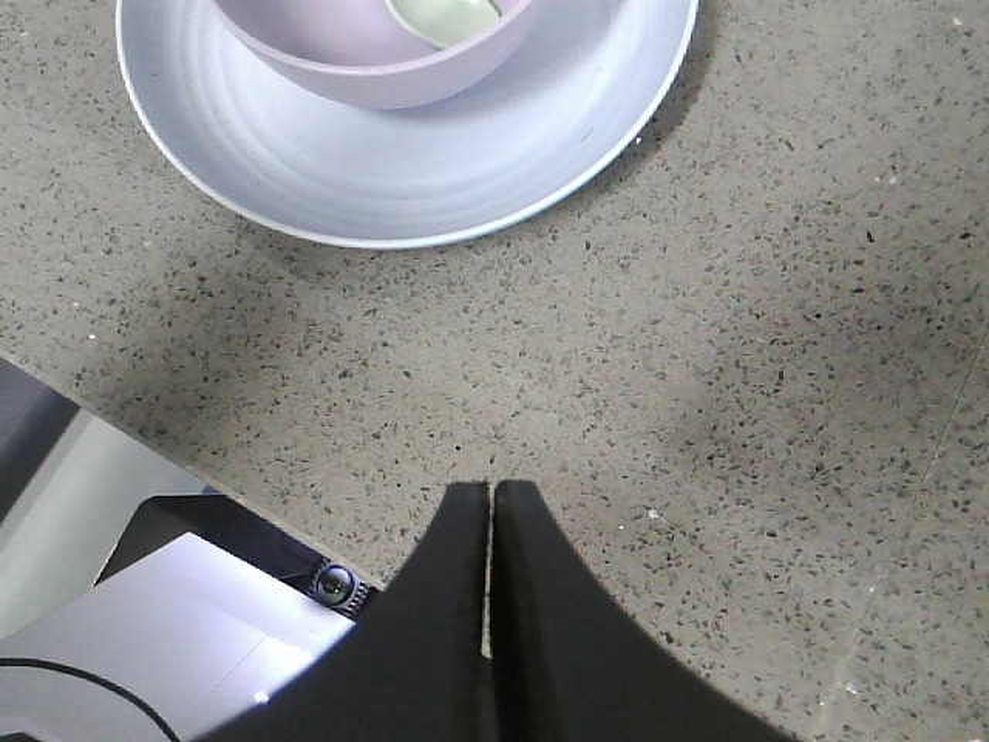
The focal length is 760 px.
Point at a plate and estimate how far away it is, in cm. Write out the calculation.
Location: (405, 173)
Endpoints: (142, 125), (643, 125)
Size in pixels = 643 - 142 = 501 px
Real size: about 17.7 cm
Depth = focal length * real size / size in pixels = 760 * 17.7 / 501 = 26.9 cm
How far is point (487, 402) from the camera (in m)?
0.27
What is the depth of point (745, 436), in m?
0.26
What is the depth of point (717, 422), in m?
0.26
